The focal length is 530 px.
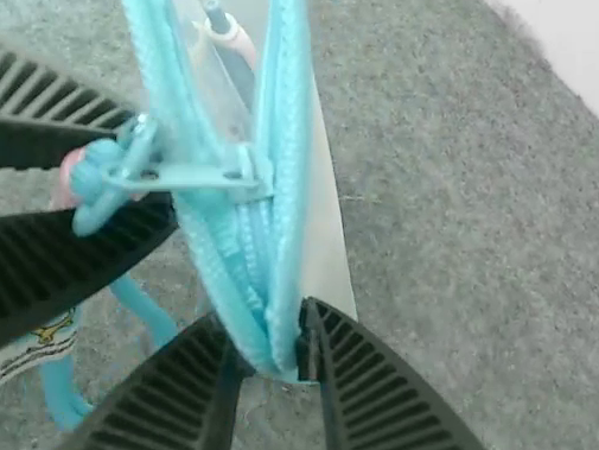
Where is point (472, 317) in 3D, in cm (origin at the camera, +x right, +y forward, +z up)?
(10.0, 30.4, -5.3)

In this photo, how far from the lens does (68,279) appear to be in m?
0.103

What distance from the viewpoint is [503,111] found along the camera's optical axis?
38.0 cm

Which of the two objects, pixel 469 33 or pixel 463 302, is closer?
pixel 463 302

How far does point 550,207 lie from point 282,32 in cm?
30.4

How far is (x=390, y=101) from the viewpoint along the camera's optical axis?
1.158ft

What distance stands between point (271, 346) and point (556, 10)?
1.348 ft

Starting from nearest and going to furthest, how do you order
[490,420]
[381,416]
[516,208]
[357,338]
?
[381,416], [357,338], [490,420], [516,208]

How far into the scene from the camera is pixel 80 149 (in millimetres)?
117

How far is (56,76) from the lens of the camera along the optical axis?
0.384 feet

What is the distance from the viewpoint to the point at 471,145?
358 mm

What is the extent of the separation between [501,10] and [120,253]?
0.411 meters

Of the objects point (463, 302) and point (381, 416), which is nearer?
point (381, 416)

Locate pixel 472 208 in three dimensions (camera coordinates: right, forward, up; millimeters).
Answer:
(110, 336, 11)

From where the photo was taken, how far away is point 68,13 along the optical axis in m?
0.311

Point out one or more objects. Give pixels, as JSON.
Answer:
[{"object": "pen", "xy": [227, 35]}, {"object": "knotted pull cord", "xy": [91, 181]}]

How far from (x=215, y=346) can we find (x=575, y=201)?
33.1 cm

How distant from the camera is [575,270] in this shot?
337mm
